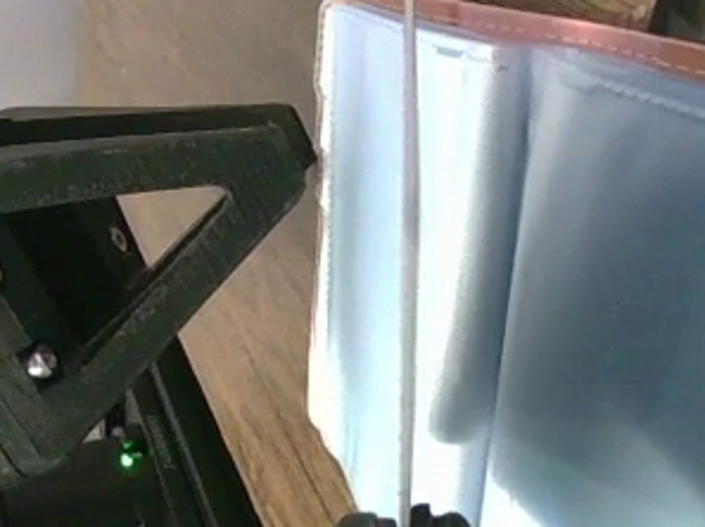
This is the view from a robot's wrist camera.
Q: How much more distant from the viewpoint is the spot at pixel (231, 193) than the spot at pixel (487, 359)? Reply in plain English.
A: The range offset of the spot at pixel (231, 193) beyond the spot at pixel (487, 359) is 5.1 centimeters.
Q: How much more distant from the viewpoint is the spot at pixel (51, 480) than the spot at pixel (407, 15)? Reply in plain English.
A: The range offset of the spot at pixel (51, 480) beyond the spot at pixel (407, 15) is 23.6 centimeters.
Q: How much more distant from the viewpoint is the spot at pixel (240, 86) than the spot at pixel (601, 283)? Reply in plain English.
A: The range offset of the spot at pixel (240, 86) beyond the spot at pixel (601, 283) is 15.3 centimeters.
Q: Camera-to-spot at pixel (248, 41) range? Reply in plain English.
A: The photo places the spot at pixel (248, 41) at a depth of 25.7 centimeters.
